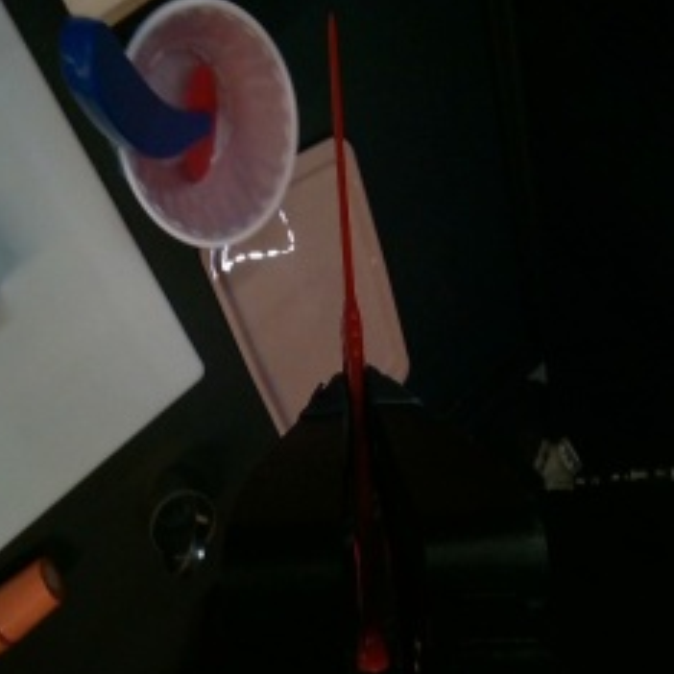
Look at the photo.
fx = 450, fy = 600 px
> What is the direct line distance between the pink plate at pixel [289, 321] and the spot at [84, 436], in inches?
Approximately 7.6 in.
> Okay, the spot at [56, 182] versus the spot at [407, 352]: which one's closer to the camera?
The spot at [56, 182] is the nearer one.
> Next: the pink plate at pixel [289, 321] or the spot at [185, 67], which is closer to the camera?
The spot at [185, 67] is closer.
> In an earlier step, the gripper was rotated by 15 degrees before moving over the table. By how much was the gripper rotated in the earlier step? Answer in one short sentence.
The gripper was rotated by 15 degrees.
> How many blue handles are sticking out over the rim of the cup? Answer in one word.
One
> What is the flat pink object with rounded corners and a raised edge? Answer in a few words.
A small tray or plate
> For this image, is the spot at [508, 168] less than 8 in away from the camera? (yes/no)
no
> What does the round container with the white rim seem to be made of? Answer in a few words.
Translucent plastic
